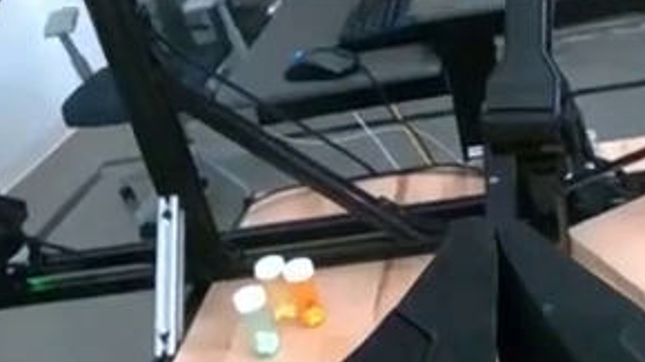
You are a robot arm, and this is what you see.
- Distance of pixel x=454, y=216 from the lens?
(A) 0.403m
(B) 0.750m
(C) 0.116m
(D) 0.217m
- (B)
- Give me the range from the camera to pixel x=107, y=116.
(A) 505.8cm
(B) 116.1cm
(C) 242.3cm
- (C)
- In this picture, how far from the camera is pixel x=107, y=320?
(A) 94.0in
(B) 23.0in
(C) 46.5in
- (A)
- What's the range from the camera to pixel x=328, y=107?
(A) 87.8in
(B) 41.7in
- (B)
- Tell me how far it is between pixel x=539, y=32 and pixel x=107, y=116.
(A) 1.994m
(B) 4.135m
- (A)
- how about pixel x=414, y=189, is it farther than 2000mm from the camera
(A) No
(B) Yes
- (A)
